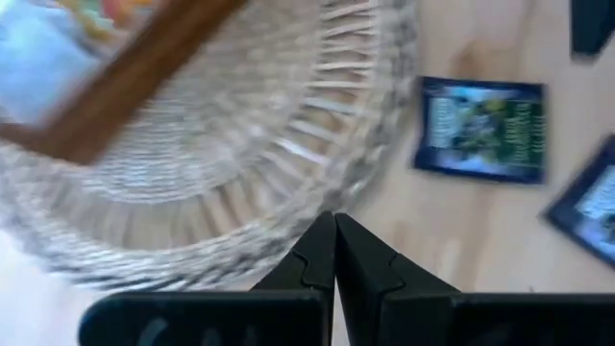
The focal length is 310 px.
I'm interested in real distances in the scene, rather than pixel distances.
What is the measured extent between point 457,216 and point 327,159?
0.287 feet

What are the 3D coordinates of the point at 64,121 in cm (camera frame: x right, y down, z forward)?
(-16.0, -3.5, 20.1)

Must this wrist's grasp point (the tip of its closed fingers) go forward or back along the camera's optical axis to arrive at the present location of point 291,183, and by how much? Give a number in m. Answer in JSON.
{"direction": "forward", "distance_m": 0.098}

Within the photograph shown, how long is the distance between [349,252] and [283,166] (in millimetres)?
137

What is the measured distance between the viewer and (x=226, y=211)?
0.697ft

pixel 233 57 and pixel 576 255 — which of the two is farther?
pixel 233 57

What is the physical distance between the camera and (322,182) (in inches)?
7.98

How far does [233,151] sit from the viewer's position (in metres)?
0.221

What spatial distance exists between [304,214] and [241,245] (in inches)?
1.82

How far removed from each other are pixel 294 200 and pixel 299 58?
105 millimetres

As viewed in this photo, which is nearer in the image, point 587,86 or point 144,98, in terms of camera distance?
point 587,86

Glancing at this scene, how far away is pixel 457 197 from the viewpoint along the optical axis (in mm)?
187

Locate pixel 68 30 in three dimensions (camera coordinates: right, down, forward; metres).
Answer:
(-0.160, -0.096, 0.204)

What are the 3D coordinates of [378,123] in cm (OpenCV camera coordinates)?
(4.5, -3.4, 20.5)

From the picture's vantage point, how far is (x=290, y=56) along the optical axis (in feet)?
0.752

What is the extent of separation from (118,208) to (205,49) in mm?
139

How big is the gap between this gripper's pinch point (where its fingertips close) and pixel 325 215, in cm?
1.0

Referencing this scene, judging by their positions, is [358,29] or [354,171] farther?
[358,29]

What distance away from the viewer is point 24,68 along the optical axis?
0.629 feet

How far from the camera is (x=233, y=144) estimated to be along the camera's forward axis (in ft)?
0.729

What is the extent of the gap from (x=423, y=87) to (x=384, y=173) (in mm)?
63

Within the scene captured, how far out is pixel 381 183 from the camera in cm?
19.9

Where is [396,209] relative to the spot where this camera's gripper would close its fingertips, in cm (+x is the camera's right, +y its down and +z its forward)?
(4.4, 0.2, 8.4)

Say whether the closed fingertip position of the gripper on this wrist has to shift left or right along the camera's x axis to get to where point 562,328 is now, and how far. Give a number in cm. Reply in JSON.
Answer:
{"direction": "right", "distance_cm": 2.0}

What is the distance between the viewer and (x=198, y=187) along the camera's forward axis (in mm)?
220

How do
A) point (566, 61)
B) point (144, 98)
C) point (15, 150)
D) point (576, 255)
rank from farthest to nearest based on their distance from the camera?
point (15, 150)
point (144, 98)
point (566, 61)
point (576, 255)

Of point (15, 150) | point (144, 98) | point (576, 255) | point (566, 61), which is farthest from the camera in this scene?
point (15, 150)
